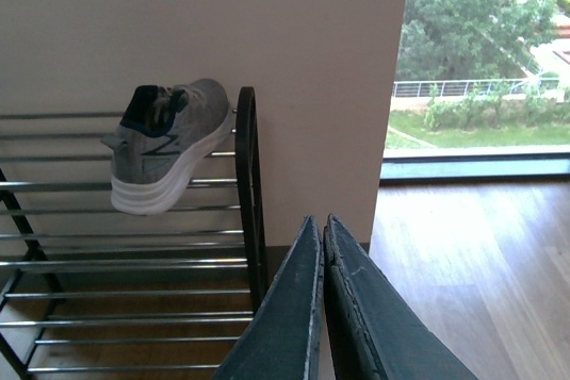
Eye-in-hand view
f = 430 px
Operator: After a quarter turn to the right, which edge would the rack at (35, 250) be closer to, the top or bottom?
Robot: top
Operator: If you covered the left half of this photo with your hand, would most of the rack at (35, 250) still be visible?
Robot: no
